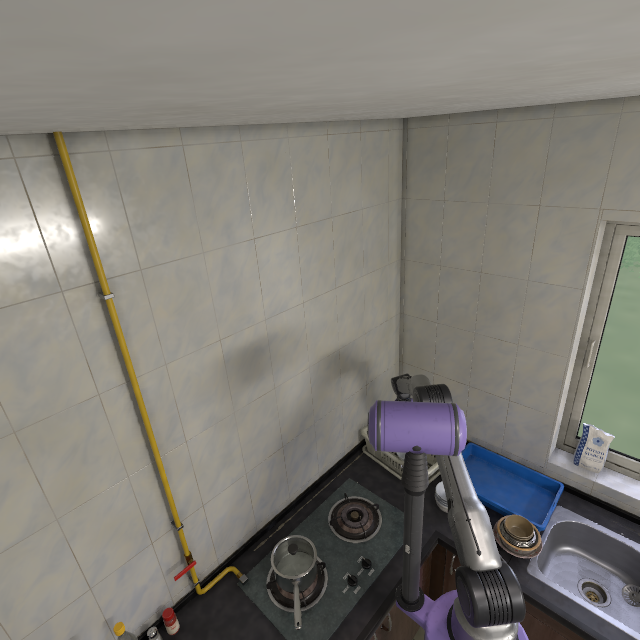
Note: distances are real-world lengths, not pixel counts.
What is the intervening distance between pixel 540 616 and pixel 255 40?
6.976 ft

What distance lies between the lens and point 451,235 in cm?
189.7

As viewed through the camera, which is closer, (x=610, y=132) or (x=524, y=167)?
(x=610, y=132)

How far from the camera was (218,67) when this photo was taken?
278 mm

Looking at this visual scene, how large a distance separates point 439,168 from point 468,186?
0.161 meters

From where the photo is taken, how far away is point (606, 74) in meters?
0.530

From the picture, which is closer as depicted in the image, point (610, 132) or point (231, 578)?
point (610, 132)

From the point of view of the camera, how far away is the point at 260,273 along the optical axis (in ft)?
4.810

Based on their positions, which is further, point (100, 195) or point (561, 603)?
point (561, 603)

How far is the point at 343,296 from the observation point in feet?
6.093

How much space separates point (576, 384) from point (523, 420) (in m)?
0.294

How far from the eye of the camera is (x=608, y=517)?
5.884ft

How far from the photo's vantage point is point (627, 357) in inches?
627.94

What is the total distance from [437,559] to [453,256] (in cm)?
145.1

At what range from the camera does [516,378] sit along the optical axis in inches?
75.71

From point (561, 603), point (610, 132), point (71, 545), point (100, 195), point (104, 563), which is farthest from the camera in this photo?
point (561, 603)

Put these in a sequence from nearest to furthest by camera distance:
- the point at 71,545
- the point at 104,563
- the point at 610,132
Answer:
the point at 71,545 → the point at 104,563 → the point at 610,132

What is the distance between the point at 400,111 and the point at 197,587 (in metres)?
1.832

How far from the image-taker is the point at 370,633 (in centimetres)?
144.7

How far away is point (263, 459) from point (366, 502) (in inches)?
22.92

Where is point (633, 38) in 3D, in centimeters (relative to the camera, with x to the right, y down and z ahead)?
(22.3, -20.0, 28.6)

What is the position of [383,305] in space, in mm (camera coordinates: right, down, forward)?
(336, -77, 2126)

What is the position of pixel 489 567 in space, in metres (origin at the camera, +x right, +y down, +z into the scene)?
(0.457, 0.668, 1.084)
